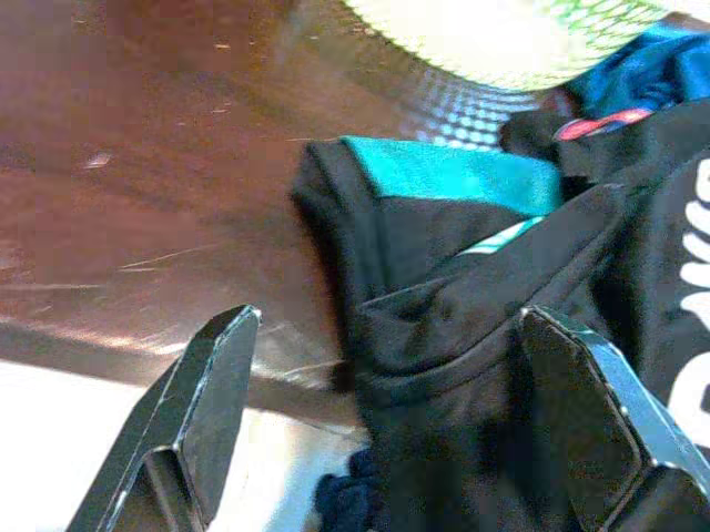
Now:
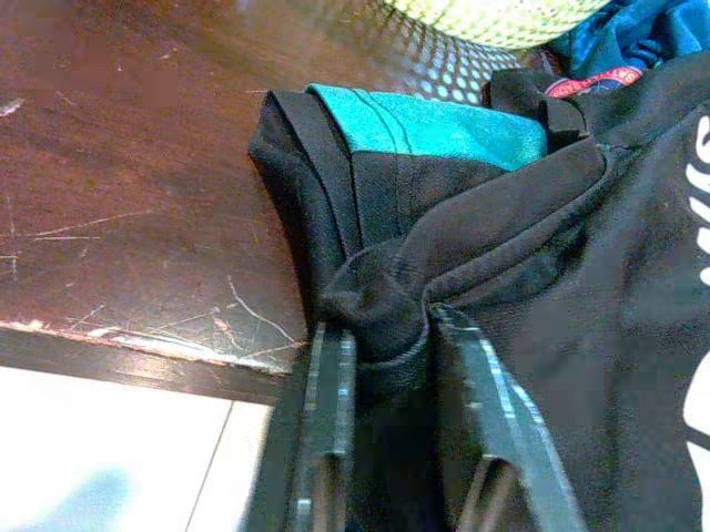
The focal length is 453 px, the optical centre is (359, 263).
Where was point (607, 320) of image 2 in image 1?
hidden
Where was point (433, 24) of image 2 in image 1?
[452, 72]
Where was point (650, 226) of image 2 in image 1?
[635, 263]
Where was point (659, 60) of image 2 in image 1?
[670, 101]
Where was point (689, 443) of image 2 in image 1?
hidden
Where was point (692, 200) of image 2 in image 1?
[678, 239]
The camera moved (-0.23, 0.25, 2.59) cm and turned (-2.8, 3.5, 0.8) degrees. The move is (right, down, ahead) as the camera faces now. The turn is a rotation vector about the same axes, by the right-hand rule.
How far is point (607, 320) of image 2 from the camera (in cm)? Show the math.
In image 1: hidden, so can't triangulate
Estimated depth ~ 12.3 cm
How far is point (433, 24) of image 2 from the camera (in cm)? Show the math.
In image 1: (452, 72)
Lens distortion: small
Without the rotation = (452, 72) rotated by (2.8, -3.5, -0.8) degrees = (422, 46)
Disparity in y = 46 - 24 = 22 px
Pixels from centre = 46 - 263 = -217 px
Depth = (focal length * move down - pixels from centre * move ahead) / disparity = (453 * 0.25 - (-217) * 2.59) / 22 = (113.25 - (-562.03)) / 22 = 675.28 / 22 = 30.7 cm
